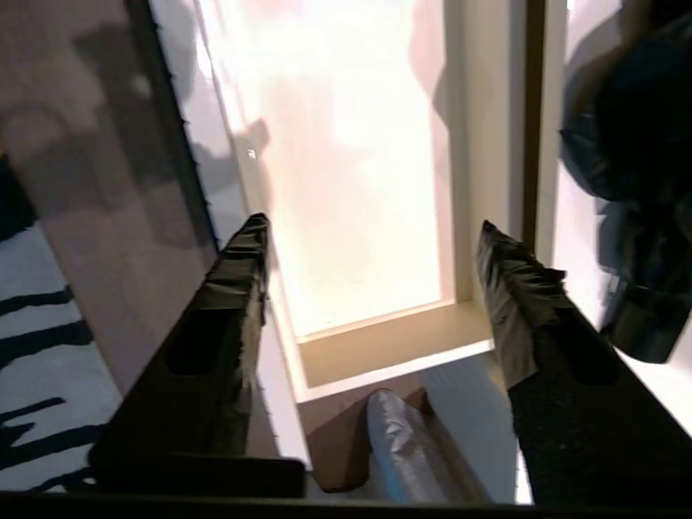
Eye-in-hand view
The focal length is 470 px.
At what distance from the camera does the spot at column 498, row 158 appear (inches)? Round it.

14 inches

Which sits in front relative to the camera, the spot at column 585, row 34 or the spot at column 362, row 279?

the spot at column 585, row 34

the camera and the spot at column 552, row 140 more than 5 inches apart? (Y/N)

Y

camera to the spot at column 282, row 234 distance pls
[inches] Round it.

15 inches

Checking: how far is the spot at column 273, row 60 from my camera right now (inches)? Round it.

13 inches

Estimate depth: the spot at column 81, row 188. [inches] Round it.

23 inches

